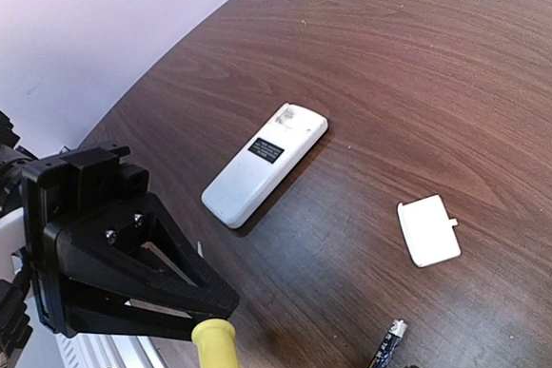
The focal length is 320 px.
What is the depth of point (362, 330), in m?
0.20
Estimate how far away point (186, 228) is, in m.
0.32
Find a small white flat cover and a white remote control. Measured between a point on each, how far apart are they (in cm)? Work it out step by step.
Small white flat cover: pixel (429, 230), depth ≈ 20.4 cm
White remote control: pixel (266, 164), depth ≈ 28.1 cm
Difference across the image ≈ 12.6 cm
Depth difference = 28.1 - 20.4 = 7.7 cm
Distance = sqrt(difference across the image^2 + depth difference^2) = sqrt(12.6^2 + 7.7^2) = 14.8 cm
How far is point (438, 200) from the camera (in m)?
0.21
